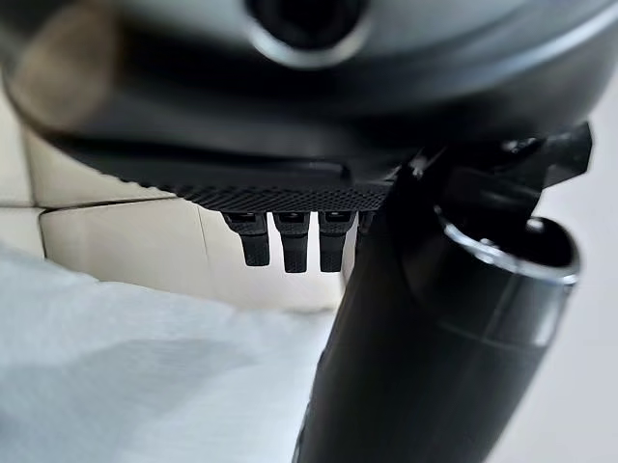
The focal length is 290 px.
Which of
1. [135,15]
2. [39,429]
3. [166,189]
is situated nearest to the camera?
[135,15]

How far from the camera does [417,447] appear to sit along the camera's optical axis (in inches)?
2.42

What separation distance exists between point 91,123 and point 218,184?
0.025 meters

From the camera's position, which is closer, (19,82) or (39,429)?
(19,82)

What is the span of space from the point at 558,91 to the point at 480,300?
0.117 feet

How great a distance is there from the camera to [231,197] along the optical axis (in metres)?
0.082

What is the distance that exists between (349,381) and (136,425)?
0.605 ft

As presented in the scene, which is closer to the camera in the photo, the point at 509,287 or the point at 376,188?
the point at 509,287

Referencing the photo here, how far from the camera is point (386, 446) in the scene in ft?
0.209

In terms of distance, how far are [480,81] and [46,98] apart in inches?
2.78

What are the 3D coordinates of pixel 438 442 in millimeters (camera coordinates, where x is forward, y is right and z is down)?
(60, 24, 41)

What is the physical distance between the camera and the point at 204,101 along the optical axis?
48 millimetres

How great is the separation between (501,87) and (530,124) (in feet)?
0.037

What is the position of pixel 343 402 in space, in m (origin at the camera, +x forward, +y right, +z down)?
(0.069, 0.005, 0.038)

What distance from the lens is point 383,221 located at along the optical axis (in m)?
0.063

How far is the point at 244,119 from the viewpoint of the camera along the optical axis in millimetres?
50

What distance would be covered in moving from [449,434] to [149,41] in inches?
3.39

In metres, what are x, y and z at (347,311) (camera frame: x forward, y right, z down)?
(0.070, 0.006, 0.016)

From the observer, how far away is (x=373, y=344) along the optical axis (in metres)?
0.062

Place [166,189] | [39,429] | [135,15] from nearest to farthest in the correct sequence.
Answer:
[135,15] < [166,189] < [39,429]

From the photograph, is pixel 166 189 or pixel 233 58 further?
pixel 166 189

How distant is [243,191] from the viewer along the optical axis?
7.7 centimetres

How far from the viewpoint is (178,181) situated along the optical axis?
0.221 ft
